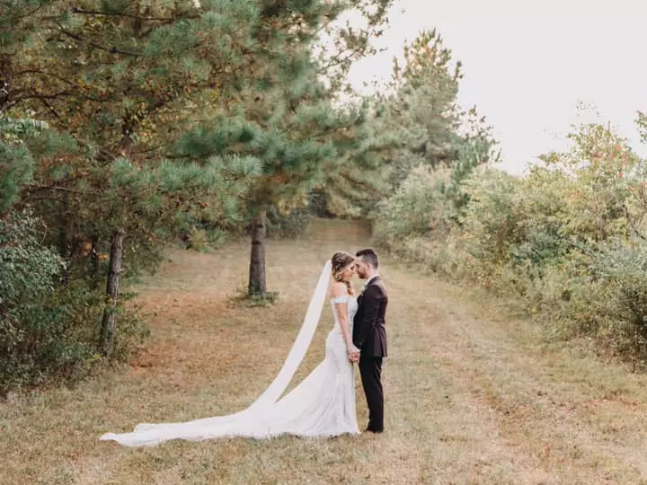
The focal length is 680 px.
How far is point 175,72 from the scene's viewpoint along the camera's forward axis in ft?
28.0

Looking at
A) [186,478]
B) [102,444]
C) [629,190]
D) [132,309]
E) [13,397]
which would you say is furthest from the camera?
[132,309]

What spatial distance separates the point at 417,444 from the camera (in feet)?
22.2

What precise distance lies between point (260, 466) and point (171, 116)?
5860mm

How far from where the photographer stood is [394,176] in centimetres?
4047

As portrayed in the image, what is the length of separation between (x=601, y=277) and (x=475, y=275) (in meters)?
8.58

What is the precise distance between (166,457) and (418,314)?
1053cm

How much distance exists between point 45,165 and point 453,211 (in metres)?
18.9

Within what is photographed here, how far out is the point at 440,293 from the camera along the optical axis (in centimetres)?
2000

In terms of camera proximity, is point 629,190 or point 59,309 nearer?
point 59,309

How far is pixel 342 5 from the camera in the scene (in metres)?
11.2

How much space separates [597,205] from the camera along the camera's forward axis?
1306 cm

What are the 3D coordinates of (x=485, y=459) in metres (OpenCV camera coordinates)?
(1.47, 1.98, 6.32)

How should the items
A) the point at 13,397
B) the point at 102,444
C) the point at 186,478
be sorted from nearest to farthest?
the point at 186,478, the point at 102,444, the point at 13,397

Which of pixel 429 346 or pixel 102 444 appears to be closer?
pixel 102 444

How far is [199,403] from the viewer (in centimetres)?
838

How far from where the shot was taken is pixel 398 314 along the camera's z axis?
16.1 m

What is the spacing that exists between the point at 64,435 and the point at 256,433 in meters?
1.99

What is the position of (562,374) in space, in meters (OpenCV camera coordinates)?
(3.47, 1.91, 10.10)

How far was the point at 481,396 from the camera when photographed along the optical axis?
889 centimetres

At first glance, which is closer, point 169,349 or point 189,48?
point 189,48

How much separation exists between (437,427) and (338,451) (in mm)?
1401

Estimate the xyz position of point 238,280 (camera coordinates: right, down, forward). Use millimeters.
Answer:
(-2826, 1268, 22660)
